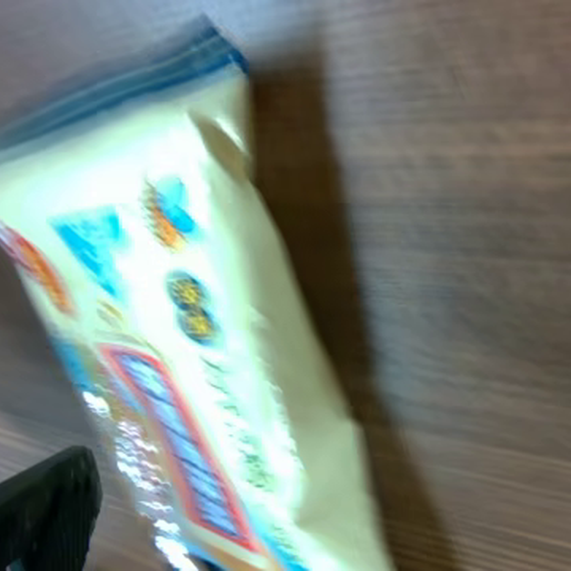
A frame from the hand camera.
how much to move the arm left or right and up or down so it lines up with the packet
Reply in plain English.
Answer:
Needs 6.2 centimeters left and 3.8 centimeters up to point at the packet.
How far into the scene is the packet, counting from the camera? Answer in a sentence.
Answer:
It's about 13.3 centimeters away.
